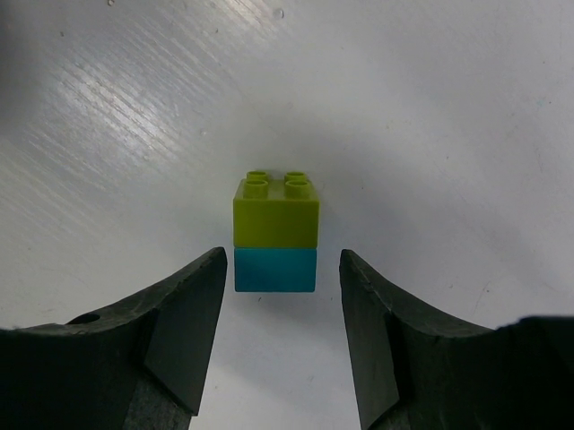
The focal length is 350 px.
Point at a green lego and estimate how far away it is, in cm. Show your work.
Pixel: (275, 210)
Endpoints: (233, 209), (318, 209)
Apparent size = 318 - 233 = 85 px
Real size ≈ 3.1 cm
Distance = focal length · real size / apparent size = 350 · 3.1 / 85 = 12.8 cm
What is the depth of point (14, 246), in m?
0.160
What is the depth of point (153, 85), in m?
0.141
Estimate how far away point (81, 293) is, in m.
0.169
